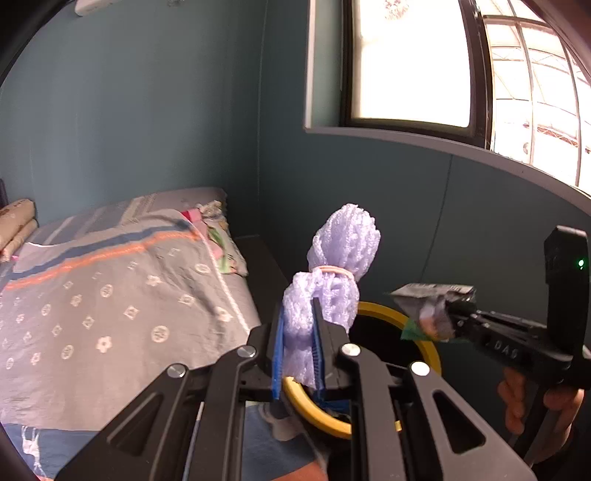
Q1. Measure the straight-line distance from the surface at (184, 80) to the surface at (154, 160). (in m) Reply in plain English.
A1. That's roughly 0.62 meters.

Q2. Measure the straight-line distance from the surface at (174, 191) to the surface at (228, 176). (in m) Reply in plain English.
A2. That's roughly 0.43 meters.

Q3. Measure the straight-line distance from the surface at (179, 93) to the surface at (140, 142). (in m) Reply in plain English.
A3. That's roughly 0.44 meters.

Q4. How far is the surface at (201, 135) from where the picture was taken? (in m) Reply in plain English.
A4. The depth is 1.38 meters.

Q5. I want to know how far the surface at (140, 142) is from the camera. (in m) Reply in plain English.
A5. It's about 1.21 meters away.

